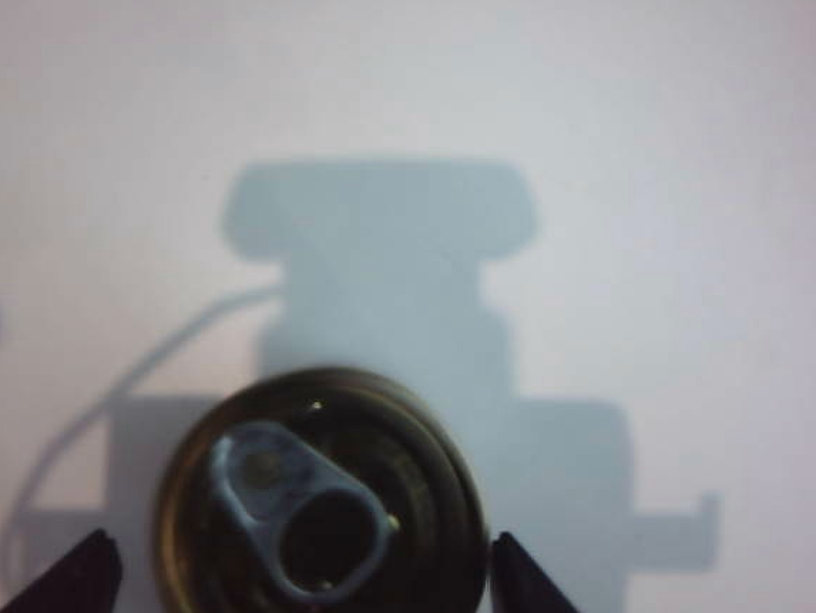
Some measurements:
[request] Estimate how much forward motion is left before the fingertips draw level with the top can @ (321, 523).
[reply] 1 centimetre.
